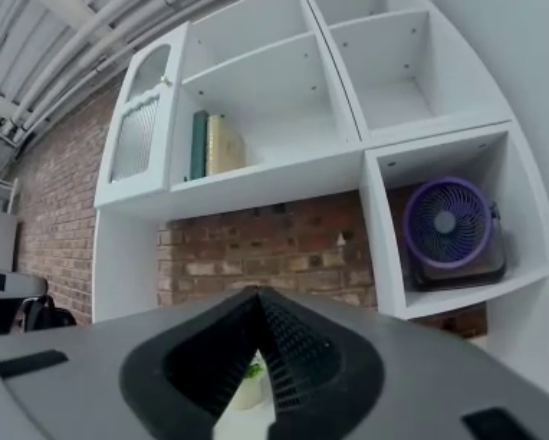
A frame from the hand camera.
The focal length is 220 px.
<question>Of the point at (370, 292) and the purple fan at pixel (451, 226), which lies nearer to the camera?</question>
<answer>The purple fan at pixel (451, 226)</answer>
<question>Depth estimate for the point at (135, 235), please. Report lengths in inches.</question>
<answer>26.1 inches</answer>
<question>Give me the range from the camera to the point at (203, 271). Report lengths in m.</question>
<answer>0.764 metres</answer>
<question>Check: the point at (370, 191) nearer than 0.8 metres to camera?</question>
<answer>Yes</answer>
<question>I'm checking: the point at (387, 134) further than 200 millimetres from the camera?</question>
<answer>Yes</answer>
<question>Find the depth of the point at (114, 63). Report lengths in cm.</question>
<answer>121.5 centimetres</answer>
